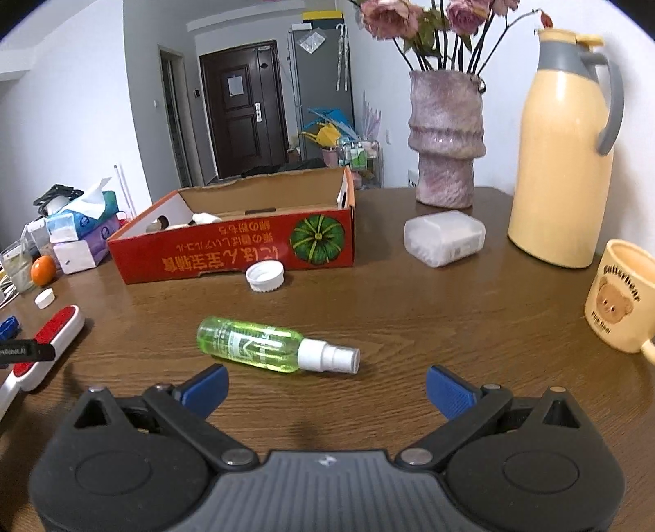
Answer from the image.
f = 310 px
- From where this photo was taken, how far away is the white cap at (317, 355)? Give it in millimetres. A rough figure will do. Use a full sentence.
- The estimated depth of the white cap at (317, 355) from the camera is 210 millimetres.
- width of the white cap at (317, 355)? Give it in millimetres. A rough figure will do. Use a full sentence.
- Side to side, the width of the white cap at (317, 355) is about 19 millimetres.
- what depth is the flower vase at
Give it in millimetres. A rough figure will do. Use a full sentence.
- From where the picture was taken, the flower vase is about 402 millimetres away.
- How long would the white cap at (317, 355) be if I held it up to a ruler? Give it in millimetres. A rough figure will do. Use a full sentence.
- Judging from the image, the white cap at (317, 355) is about 43 millimetres long.
